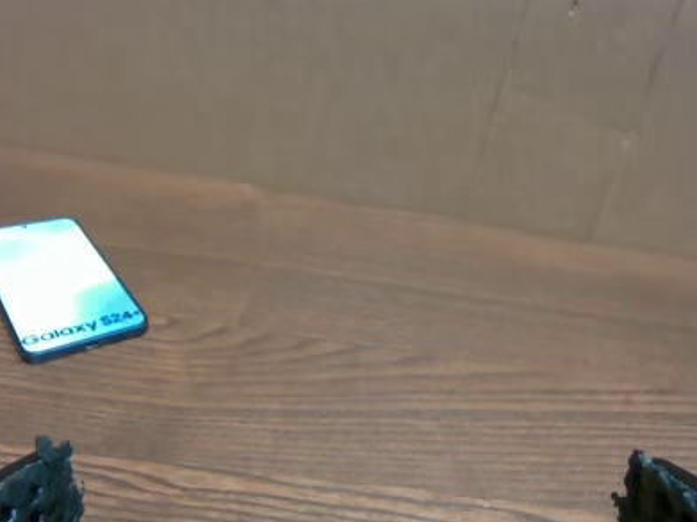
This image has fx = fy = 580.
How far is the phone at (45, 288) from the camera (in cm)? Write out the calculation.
Actual size ~ 7.5 cm
Edge pixels: (1, 308), (106, 262)
Size in pixels = sqrt((106 - 1)**2 + (308 - 262)**2) = 115 px
Depth = focal length * actual size / size in pixels = 580 * 7.5 / 115 = 37.8 cm
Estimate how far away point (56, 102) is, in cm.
58.3
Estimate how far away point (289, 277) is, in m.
0.47
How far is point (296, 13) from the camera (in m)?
0.54
